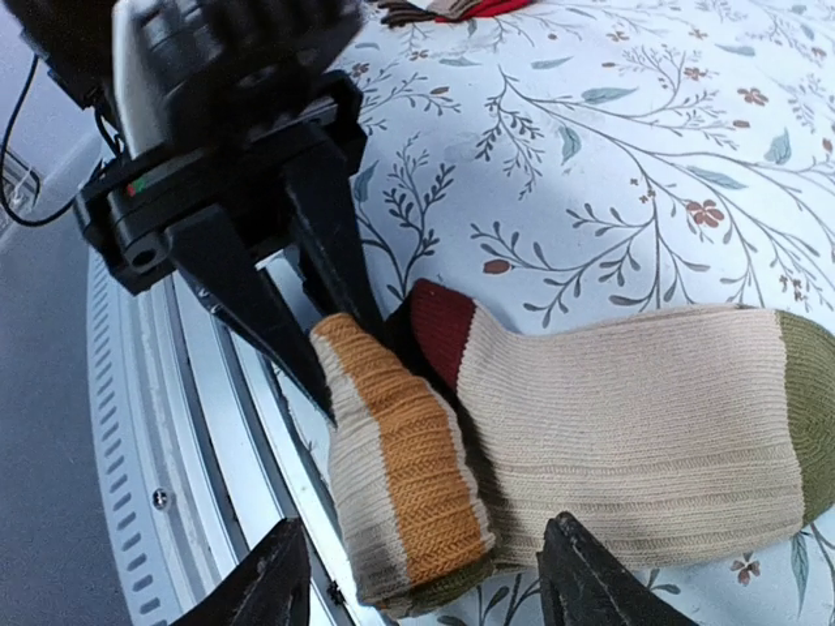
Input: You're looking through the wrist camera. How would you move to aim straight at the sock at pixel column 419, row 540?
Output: 0.1 centimetres to the left / 0.2 centimetres down.
